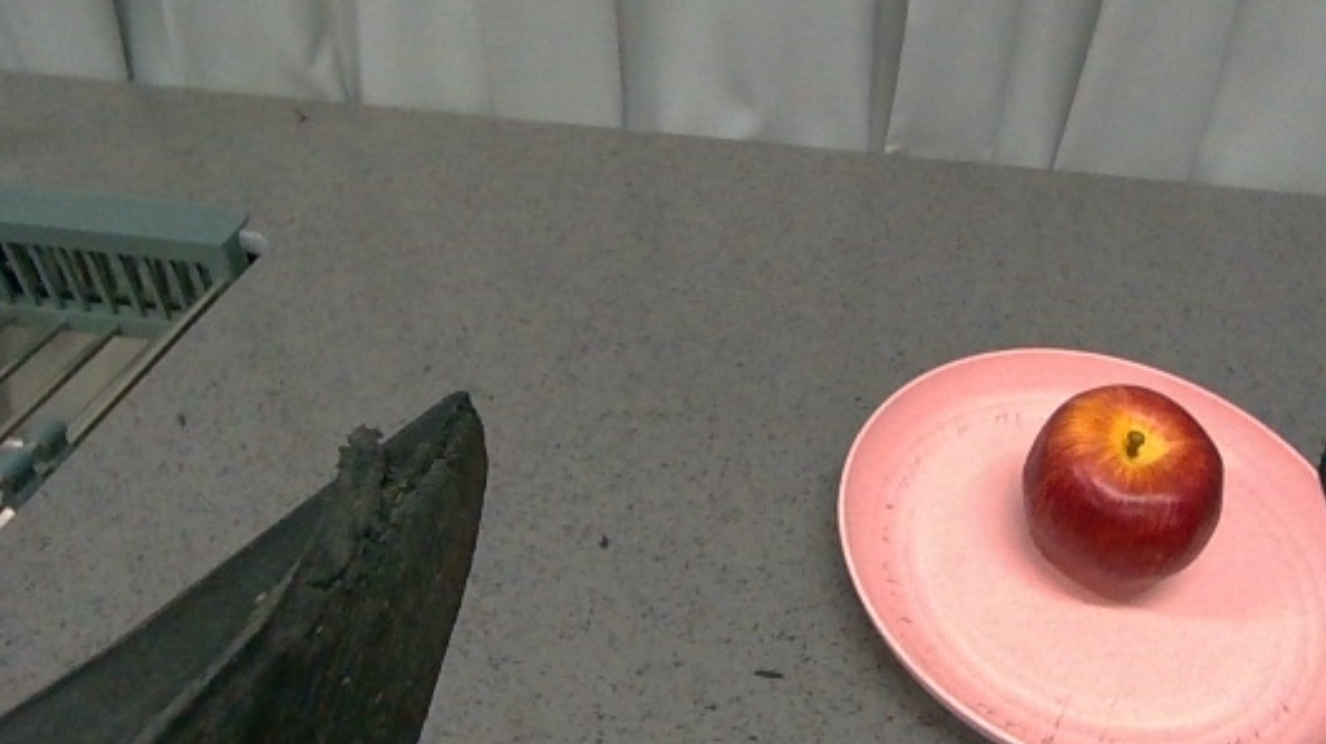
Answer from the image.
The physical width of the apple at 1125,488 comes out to 8.2 centimeters.
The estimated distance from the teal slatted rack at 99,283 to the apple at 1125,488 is 64.3 centimeters.
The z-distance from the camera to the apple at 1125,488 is 38.8 centimeters.
